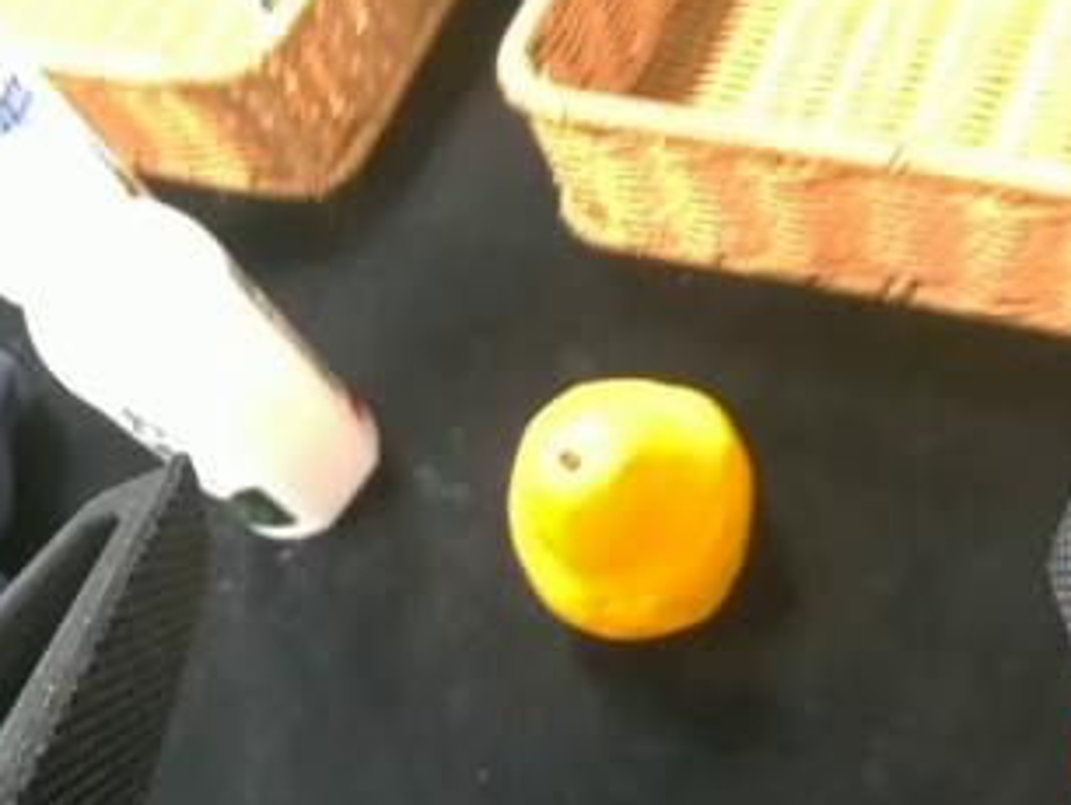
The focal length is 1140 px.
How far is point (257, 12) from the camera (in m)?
0.504
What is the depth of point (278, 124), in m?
0.422
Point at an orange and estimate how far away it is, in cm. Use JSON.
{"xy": [635, 481], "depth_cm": 27.6}
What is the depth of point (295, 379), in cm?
34.5
